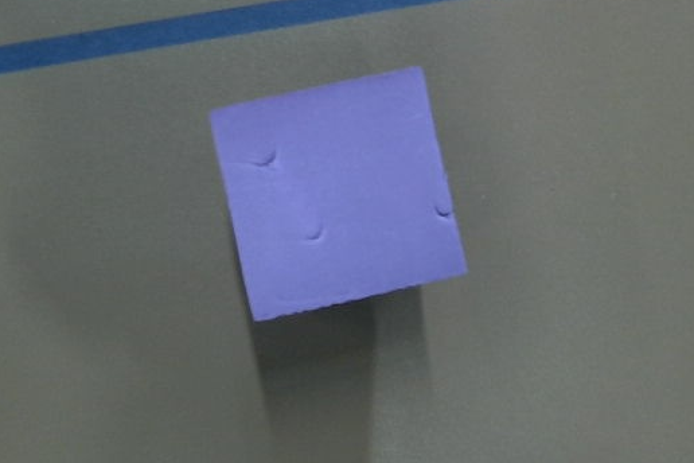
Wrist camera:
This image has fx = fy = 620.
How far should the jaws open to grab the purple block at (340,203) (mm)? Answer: ~60 millimeters
